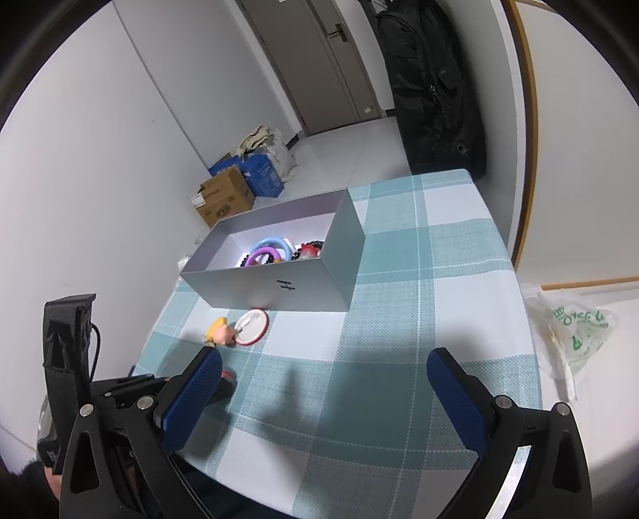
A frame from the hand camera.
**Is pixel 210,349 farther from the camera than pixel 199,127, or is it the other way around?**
pixel 199,127

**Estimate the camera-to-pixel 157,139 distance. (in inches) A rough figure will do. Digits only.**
36

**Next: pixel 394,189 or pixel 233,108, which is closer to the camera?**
pixel 394,189

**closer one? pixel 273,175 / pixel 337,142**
pixel 273,175

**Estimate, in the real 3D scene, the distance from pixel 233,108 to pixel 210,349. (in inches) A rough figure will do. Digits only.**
77

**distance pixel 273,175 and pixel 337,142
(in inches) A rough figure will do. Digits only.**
31

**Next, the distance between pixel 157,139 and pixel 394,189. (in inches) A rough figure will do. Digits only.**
50

